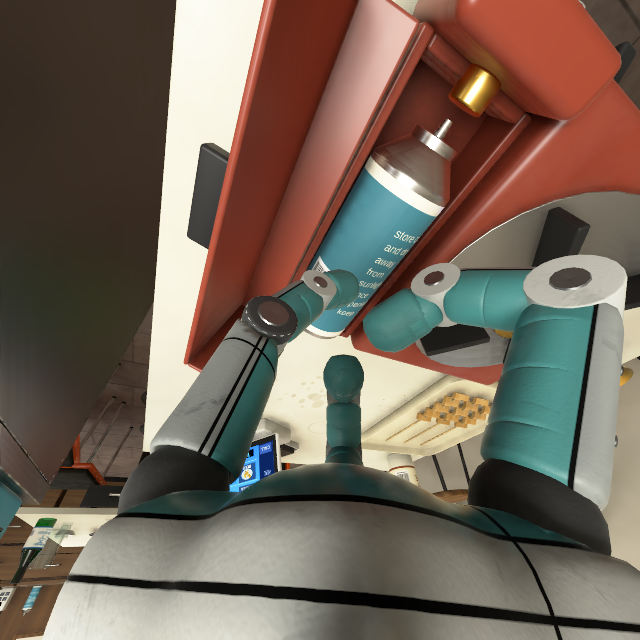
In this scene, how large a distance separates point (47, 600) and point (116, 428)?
6.974 ft

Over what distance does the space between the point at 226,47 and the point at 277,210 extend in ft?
0.342

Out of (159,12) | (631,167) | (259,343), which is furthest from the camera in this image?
(159,12)

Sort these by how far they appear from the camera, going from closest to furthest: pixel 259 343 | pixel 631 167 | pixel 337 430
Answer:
pixel 259 343
pixel 337 430
pixel 631 167

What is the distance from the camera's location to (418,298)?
0.288ft

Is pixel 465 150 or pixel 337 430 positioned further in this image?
pixel 465 150

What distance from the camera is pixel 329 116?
16.4 cm

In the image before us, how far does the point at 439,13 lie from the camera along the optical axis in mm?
130

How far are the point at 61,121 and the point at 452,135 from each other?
430mm

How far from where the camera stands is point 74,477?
1.638 metres

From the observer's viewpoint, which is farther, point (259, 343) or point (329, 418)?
point (329, 418)

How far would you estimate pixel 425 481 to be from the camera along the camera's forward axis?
2.635 m

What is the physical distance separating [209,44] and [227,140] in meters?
0.053

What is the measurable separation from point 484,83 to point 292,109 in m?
0.112

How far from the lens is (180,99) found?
192 mm

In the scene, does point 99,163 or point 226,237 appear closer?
point 226,237

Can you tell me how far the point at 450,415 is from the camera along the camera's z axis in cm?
59.8

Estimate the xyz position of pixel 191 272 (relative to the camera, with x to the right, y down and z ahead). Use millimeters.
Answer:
(-145, -54, 298)

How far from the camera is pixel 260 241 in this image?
21.2 centimetres

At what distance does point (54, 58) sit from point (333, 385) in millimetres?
445

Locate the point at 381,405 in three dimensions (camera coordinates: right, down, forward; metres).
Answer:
(0.133, 0.184, 0.568)

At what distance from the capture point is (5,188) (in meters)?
0.265

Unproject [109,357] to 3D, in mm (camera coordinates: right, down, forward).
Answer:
(-563, 100, 703)
